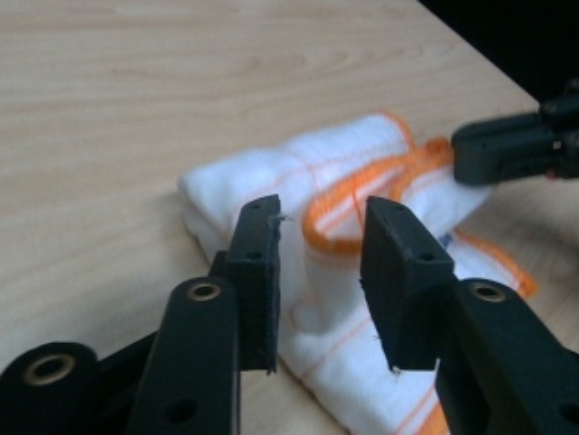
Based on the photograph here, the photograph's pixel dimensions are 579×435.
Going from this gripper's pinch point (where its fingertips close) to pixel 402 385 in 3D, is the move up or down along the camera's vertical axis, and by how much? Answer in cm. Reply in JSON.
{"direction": "down", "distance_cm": 5.0}

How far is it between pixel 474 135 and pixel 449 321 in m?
0.142

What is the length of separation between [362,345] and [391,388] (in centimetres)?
1.7

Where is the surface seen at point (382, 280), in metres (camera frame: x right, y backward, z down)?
(0.021, -0.089, 0.014)

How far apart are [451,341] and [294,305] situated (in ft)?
0.241

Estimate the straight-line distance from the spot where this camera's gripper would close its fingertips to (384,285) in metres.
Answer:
0.030

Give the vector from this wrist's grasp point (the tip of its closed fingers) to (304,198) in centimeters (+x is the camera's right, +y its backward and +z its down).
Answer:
(-0.3, -4.1, -1.5)

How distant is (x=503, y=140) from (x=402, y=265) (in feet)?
0.432

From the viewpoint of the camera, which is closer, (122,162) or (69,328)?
(69,328)

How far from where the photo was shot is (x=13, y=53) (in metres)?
0.191

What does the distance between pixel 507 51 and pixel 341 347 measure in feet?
1.600

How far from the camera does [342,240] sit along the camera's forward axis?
0.425ft

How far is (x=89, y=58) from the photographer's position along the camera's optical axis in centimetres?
20.9

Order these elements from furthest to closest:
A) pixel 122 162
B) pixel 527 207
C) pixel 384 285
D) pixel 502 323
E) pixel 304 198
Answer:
pixel 527 207 > pixel 122 162 > pixel 304 198 > pixel 384 285 > pixel 502 323

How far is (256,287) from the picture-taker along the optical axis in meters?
0.075

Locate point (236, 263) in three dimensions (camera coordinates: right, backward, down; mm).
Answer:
(-10, -75, 9)

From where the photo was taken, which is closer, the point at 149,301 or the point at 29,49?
the point at 149,301

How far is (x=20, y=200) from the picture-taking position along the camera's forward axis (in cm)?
14.7

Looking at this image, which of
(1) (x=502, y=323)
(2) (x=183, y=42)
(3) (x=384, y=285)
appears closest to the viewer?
(1) (x=502, y=323)

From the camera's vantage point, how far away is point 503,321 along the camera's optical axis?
63 mm

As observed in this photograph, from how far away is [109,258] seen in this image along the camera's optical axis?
0.147m

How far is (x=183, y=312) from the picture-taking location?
6.5 cm

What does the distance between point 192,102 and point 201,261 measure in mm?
102

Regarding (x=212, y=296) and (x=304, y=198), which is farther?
(x=304, y=198)

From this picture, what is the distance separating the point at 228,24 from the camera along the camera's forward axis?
0.283m

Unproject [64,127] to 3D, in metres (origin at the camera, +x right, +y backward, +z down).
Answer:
(-0.102, -0.175, -0.040)

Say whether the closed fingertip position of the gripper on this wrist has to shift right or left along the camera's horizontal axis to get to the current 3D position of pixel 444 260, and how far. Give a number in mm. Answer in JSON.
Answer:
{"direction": "right", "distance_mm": 21}
